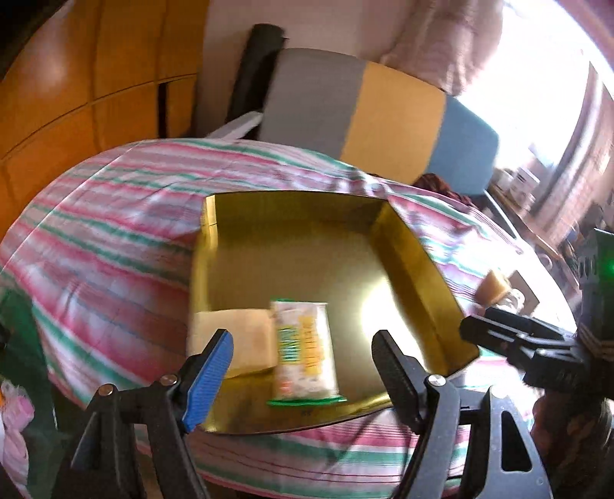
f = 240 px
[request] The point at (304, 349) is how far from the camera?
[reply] Roughly 19.4 cm.
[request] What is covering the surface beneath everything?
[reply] A striped cloth
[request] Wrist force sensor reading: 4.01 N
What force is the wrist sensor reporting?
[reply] The wrist sensor is reporting 4.01 N.
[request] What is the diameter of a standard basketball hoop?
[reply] A standard basketball hoop is 18 inches, or about 46 centimetres, in diameter.
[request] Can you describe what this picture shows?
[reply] Two robot grippers are near a gold tray holding a printed packet and a pale beige item, on a table with a striped cloth.
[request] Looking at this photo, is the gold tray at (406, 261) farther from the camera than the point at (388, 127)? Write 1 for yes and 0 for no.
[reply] 0
